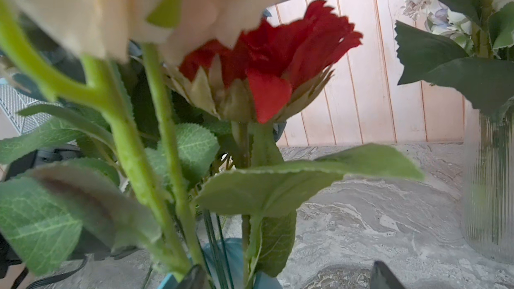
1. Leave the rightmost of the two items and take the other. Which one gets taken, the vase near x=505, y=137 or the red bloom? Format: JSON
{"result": "the red bloom"}
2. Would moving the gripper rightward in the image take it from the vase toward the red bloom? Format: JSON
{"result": "no"}
